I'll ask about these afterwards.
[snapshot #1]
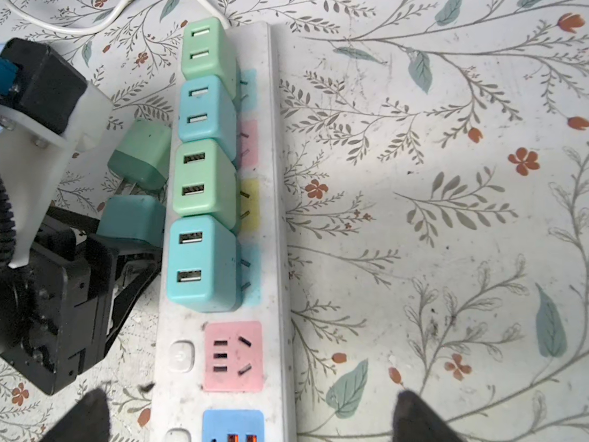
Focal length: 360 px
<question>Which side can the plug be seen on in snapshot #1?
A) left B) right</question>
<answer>A)</answer>
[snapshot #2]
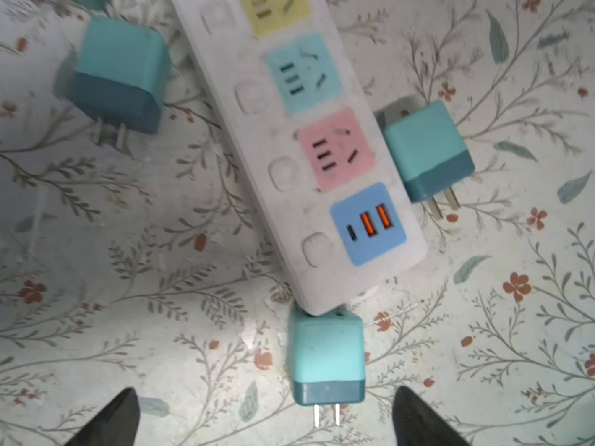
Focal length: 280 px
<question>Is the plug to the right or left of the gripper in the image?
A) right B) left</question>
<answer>A)</answer>
